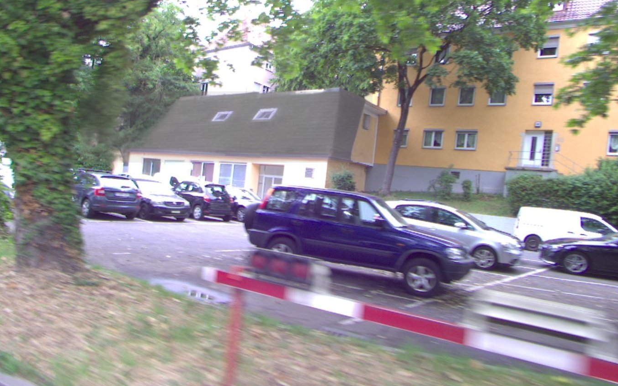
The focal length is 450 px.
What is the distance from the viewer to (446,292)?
856cm

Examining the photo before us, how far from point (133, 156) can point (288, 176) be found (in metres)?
20.0

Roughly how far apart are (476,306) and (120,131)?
42940 mm

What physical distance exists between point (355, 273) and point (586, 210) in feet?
54.2

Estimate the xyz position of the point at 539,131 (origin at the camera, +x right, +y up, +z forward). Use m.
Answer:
(13.69, 3.51, 27.63)

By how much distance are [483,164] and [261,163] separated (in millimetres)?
14781

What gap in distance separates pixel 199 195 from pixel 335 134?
12465mm

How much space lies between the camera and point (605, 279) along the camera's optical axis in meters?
12.9

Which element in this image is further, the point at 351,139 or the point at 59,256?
the point at 351,139

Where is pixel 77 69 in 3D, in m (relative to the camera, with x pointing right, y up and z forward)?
(-2.39, 1.23, 4.58)

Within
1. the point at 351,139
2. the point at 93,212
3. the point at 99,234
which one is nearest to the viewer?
the point at 99,234

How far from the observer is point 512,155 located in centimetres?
2803

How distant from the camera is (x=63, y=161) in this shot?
15.4 ft

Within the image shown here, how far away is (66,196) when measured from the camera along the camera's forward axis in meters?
4.74

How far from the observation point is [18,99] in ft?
14.1

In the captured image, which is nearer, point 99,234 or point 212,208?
point 99,234

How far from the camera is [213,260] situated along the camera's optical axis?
9349 millimetres

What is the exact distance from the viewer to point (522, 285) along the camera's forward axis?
10.3 meters

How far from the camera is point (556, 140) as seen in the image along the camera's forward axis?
27.0 meters

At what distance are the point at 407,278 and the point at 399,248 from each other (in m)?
0.52

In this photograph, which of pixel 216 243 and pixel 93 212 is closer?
pixel 216 243

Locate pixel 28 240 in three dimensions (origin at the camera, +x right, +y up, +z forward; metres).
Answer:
(-2.92, -0.47, 4.54)

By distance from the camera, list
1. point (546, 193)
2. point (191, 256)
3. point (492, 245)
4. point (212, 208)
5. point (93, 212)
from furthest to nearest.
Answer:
point (546, 193)
point (212, 208)
point (93, 212)
point (492, 245)
point (191, 256)
